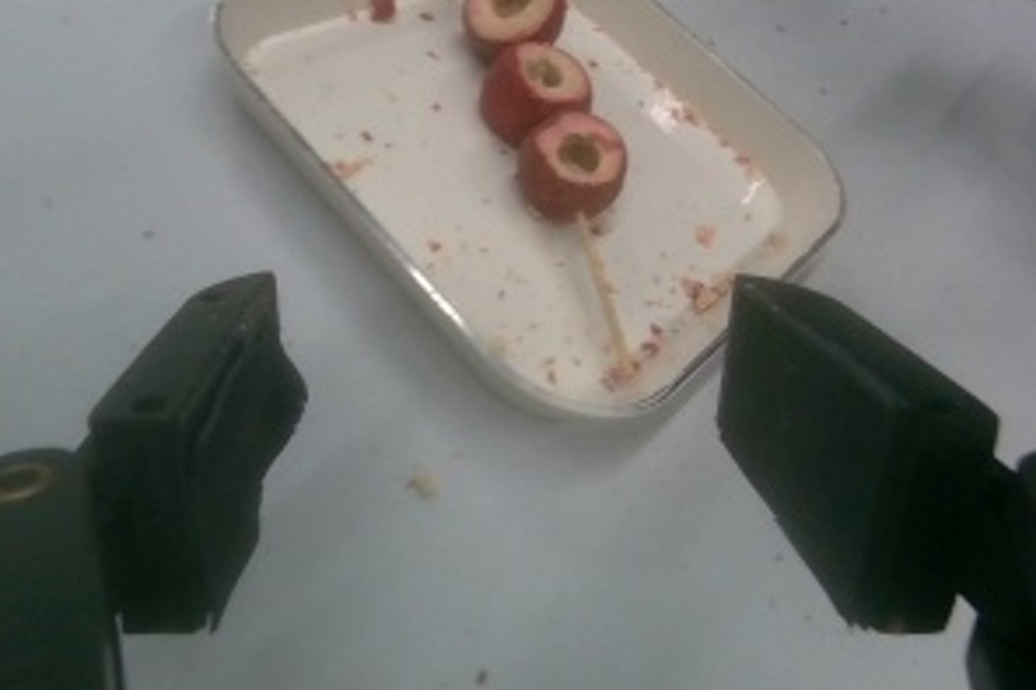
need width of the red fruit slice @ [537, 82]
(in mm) My estimate is 32 millimetres.
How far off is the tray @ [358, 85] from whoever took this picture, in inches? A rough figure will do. It's 8 inches away.
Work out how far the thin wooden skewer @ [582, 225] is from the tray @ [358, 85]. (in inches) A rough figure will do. Around 3 inches, point to point.
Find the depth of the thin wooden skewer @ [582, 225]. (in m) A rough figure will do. About 0.20 metres.
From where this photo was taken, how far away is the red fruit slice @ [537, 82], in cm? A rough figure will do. The camera is 22 centimetres from the red fruit slice @ [537, 82].
